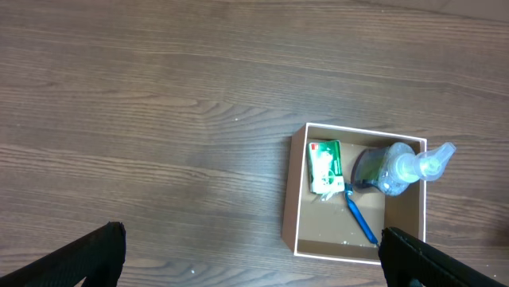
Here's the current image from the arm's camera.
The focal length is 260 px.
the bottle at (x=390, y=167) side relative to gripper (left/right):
right
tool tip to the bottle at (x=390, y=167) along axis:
24.2 cm
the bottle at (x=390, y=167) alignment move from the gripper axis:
right 19.0 cm; down 11.7 cm
